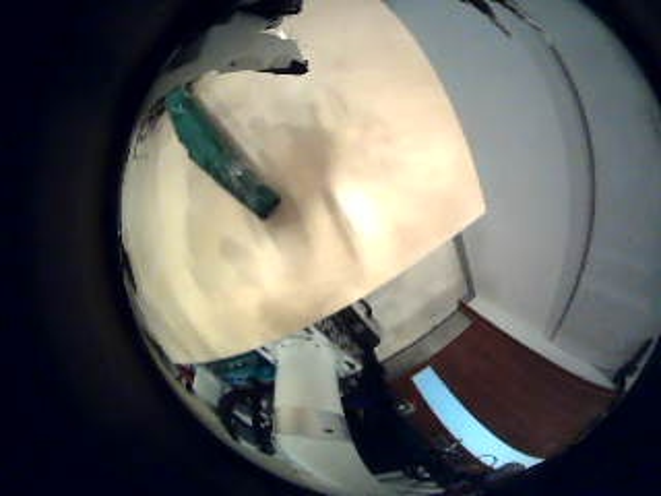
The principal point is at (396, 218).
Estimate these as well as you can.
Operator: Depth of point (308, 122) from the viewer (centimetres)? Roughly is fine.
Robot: From the viewpoint of this photo, point (308, 122) is 12 cm away.
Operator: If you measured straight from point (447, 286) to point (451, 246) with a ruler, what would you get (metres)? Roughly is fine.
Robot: The distance from point (447, 286) to point (451, 246) is 0.35 m.
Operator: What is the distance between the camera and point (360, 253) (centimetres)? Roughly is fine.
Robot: Point (360, 253) lies at roughly 16 cm from the camera.
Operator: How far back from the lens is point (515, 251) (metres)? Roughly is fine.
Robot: Point (515, 251) appears at a camera distance of 0.68 m.
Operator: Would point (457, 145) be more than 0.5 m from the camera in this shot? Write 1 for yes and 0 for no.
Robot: 0
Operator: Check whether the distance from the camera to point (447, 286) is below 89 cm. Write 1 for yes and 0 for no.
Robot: 0
